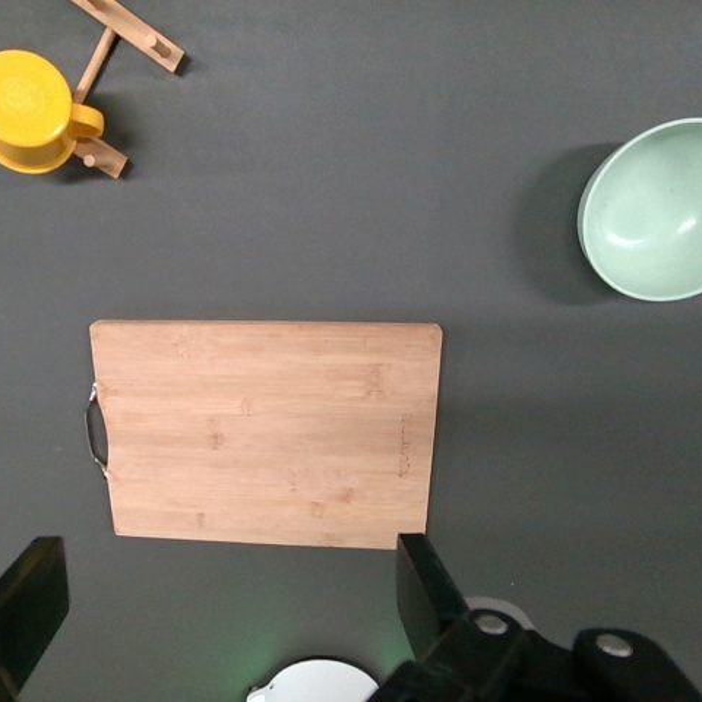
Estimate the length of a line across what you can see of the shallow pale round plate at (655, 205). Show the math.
True size: about 13.2 cm
Edges: (655, 127), (655, 300)
Size in the image = 300 - 127 = 173 px
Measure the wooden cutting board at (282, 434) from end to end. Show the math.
True size: about 32.4 cm
Edges: (107, 432), (433, 436)
Size in the image = sqrt((433 - 107)^2 + (436 - 432)^2) = 326 px
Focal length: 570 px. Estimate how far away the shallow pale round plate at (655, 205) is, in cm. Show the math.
Depth = focal length * true size / size in the image = 570 * 13.2 / 173 = 43.5 cm
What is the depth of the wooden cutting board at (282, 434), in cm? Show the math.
Depth = focal length * true size / size in the image = 570 * 32.4 / 326 = 56.7 cm
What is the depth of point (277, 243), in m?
0.514
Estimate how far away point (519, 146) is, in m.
0.470
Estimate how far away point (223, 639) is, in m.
0.659
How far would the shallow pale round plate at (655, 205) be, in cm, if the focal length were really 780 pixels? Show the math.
Depth = focal length * true size / size in the image = 780 * 13.2 / 173 = 59.5 cm
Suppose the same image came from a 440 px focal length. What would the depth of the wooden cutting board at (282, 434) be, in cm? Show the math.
Depth = focal length * true size / size in the image = 440 * 32.4 / 326 = 43.7 cm
